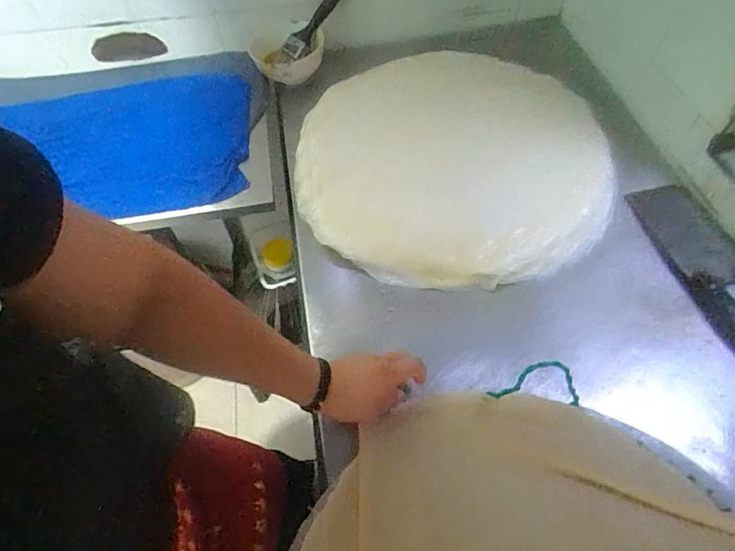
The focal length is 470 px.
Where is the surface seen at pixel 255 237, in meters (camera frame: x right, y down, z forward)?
(-0.257, -0.088, 1.086)

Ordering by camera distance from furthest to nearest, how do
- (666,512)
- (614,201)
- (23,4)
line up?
(23,4) → (614,201) → (666,512)

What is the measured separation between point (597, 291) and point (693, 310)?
0.379ft

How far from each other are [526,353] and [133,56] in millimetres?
867

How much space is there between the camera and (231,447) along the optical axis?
2.168ft

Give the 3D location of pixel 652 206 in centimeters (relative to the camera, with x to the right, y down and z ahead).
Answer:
(42.1, -10.2, 69.9)

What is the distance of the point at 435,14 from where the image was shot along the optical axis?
960 mm

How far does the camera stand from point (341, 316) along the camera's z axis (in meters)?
0.635

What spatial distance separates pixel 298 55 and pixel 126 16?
12.39 inches

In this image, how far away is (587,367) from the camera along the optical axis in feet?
1.893

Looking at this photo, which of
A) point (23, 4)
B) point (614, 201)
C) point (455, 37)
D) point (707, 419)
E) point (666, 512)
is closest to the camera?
point (666, 512)

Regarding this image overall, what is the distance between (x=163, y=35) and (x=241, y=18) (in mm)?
148

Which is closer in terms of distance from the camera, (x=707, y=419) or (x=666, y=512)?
(x=666, y=512)

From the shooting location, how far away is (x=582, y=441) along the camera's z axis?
0.508 metres

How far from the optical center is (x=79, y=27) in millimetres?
827

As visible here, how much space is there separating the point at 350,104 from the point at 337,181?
0.168 metres

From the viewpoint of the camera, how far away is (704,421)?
52.4cm

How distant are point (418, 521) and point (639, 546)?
8.28 inches

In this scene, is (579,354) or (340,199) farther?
(340,199)

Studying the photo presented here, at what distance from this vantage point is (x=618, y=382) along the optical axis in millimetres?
562

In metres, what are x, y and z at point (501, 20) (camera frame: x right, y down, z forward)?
(0.282, -0.536, 0.994)

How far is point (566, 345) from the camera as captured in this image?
1.953 ft
